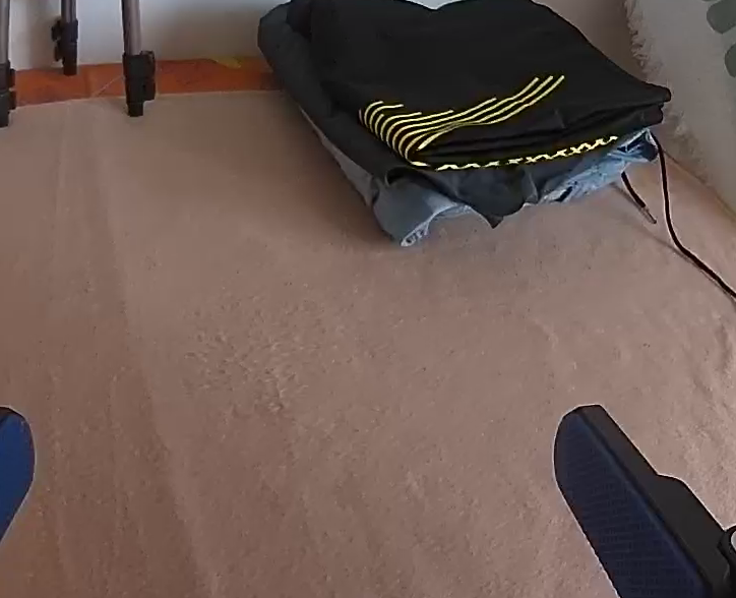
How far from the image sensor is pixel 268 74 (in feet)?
1.79

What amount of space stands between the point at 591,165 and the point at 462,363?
0.660 ft

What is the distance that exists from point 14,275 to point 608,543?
0.32 m

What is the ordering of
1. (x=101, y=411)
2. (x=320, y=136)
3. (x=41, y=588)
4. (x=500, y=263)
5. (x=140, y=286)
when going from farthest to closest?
(x=320, y=136) > (x=500, y=263) > (x=140, y=286) > (x=101, y=411) > (x=41, y=588)

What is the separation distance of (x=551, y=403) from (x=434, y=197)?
0.14 metres

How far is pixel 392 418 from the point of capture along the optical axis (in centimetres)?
30.0

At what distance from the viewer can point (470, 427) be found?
0.31 meters

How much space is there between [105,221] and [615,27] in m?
0.73

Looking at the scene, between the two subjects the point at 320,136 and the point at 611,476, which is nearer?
the point at 611,476

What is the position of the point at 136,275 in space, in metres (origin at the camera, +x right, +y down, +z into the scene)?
(-0.127, -0.012, 0.327)

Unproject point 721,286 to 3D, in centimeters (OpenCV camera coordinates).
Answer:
(29.1, -0.3, 45.5)

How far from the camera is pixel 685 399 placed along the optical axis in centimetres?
35.1

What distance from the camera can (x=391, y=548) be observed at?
0.25 metres

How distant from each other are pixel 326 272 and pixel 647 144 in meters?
0.30

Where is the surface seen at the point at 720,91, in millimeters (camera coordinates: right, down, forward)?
(398, -215, 587)

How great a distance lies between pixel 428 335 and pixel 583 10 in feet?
1.94

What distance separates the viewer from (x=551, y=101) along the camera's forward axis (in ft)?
1.39

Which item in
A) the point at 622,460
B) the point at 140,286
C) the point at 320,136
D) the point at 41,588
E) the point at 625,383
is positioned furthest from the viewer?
the point at 320,136

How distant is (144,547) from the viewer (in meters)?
0.22

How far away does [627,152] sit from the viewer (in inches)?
18.74

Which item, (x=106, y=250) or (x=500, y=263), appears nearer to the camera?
(x=106, y=250)

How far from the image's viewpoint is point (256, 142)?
45.3 cm

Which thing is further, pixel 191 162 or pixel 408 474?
pixel 191 162
